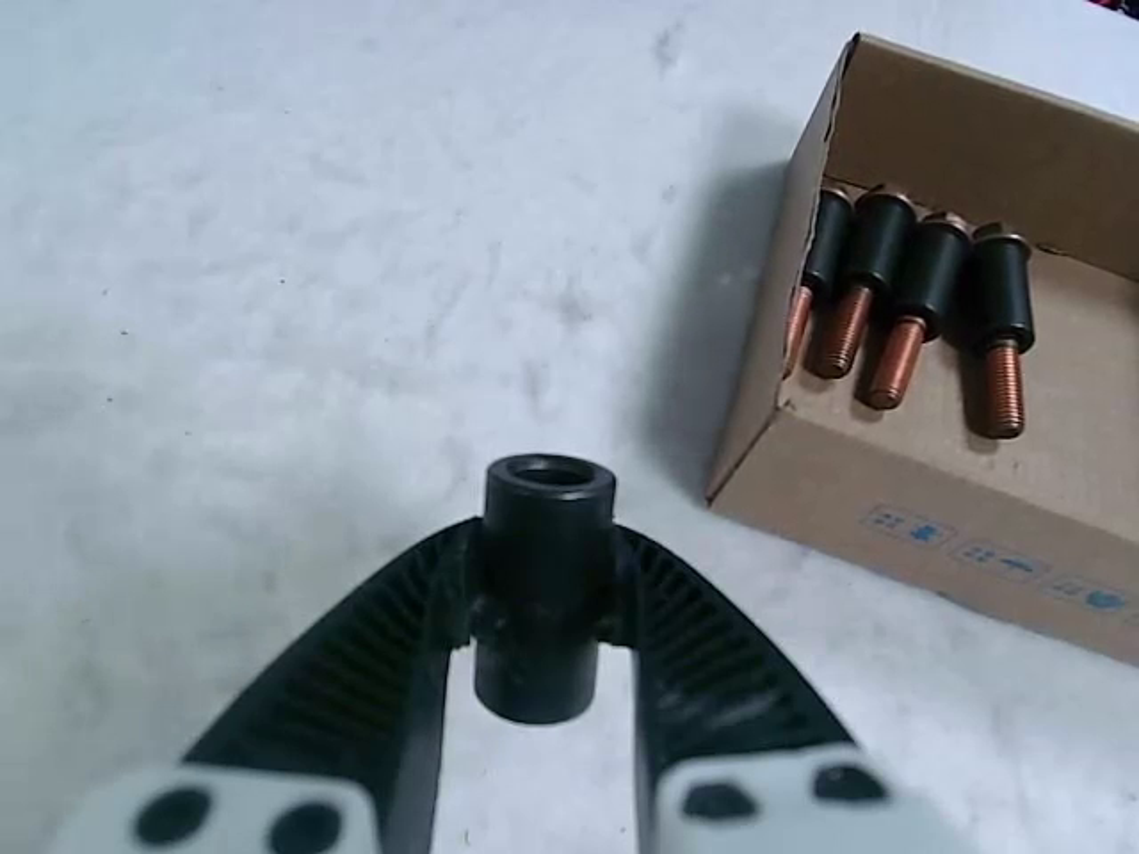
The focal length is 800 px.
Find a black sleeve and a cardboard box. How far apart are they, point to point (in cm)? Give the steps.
Black sleeve: at (545, 621), depth ≈ 12.4 cm
Cardboard box: at (926, 516), depth ≈ 18.2 cm
Offset in the image plane ≈ 8.4 cm
Depth offset = 18.2 - 12.4 = 5.8 cm
Total distance = sqrt(offset in the image plane^2 + depth offset^2) = sqrt(8.4^2 + 5.8^2) = 10.2 cm
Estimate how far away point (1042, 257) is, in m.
0.277
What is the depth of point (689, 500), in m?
0.214
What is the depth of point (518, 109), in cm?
28.5
